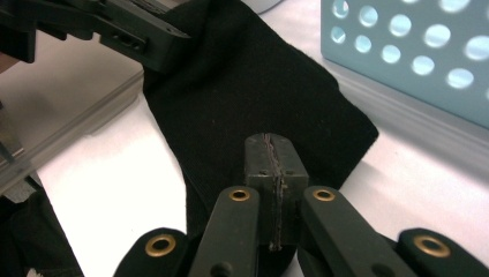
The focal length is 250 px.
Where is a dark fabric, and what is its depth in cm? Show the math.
Location: (245, 88)
Edges: (162, 129), (327, 72)
Size in pixels = sqrt((327 - 162)^2 + (129 - 72)^2) = 175 px
Physical size: about 9.4 cm
Distance = focal length * physical size / size in pixels = 250 * 9.4 / 175 = 13.4 cm
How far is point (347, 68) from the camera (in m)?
0.15
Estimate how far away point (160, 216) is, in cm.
12.1
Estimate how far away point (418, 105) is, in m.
0.13
